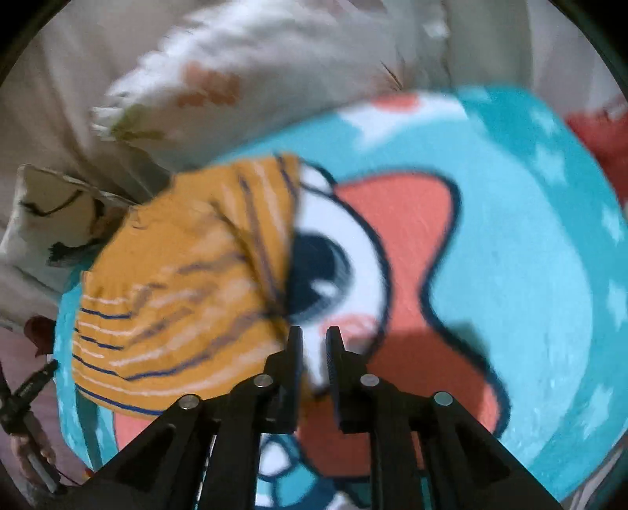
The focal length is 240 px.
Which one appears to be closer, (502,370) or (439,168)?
(502,370)

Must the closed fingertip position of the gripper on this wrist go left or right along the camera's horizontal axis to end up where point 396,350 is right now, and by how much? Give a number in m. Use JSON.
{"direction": "right", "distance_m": 0.056}

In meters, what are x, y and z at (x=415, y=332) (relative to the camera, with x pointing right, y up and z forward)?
(0.070, -0.042, 0.146)

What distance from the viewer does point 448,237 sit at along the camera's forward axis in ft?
0.524

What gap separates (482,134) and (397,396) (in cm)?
26.1

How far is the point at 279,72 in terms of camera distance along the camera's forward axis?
0.660 ft

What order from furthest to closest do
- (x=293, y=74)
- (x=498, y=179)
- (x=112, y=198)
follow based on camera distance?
(x=112, y=198)
(x=293, y=74)
(x=498, y=179)

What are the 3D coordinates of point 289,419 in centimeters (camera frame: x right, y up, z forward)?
(-0.7, -4.8, 6.7)

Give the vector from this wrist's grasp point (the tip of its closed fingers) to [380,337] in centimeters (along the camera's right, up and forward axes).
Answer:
(4.6, -0.9, 2.4)

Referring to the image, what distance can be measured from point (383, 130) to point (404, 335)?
0.207 metres

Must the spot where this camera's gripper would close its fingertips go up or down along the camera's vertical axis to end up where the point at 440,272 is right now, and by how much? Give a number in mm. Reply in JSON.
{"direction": "up", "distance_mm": 34}

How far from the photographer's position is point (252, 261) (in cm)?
20.0

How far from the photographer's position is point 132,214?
1.100 feet

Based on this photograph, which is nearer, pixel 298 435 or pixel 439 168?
pixel 298 435

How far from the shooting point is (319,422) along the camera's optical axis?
0.142m

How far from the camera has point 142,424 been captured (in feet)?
0.597

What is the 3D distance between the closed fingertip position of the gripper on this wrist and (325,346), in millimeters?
39

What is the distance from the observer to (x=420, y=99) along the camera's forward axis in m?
0.219

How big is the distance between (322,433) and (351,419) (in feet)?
0.317

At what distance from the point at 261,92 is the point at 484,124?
0.259 metres

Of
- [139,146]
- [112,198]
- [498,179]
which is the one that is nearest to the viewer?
[498,179]

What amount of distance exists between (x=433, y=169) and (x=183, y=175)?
0.312 metres

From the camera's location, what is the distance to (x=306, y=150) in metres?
0.250

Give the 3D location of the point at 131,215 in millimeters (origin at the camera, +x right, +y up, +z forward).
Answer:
(-316, 94, 334)

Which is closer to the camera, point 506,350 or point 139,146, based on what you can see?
point 506,350

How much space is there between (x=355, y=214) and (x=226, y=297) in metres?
0.129

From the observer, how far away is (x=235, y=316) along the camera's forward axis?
0.186 m
